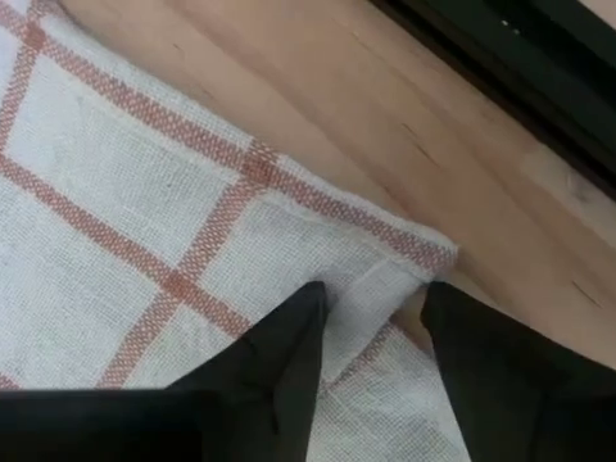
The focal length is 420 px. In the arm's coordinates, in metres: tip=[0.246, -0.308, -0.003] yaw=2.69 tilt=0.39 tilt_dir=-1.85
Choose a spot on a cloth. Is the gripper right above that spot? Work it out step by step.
Cloth: at (132, 226)
Spot straight below the gripper: (382, 302)
Gap right in the picture ~ -0.078 m
Gap up in the picture ~ 0.022 m
Picture right, in the arm's axes = (cos(yaw), sin(yaw)) = (cos(2.69), sin(2.69)) = (-0.900, 0.436)
Picture up, in the arm's axes = (-sin(yaw), cos(yaw)) = (-0.436, -0.900)
Move = gap right * picture right + gap up * picture up = -0.078 * (-0.900, 0.436) + 0.022 * (-0.436, -0.900) = (0.061, -0.054) m
Target = tip + move = (0.246, -0.308) + (0.061, -0.054) = (0.307, -0.362) m
Length of the move = sqrt(0.061**2 + (-0.054)**2) = 0.081 m
Lined up (within 0.02 m)? 0.081 >= 0.02, so no
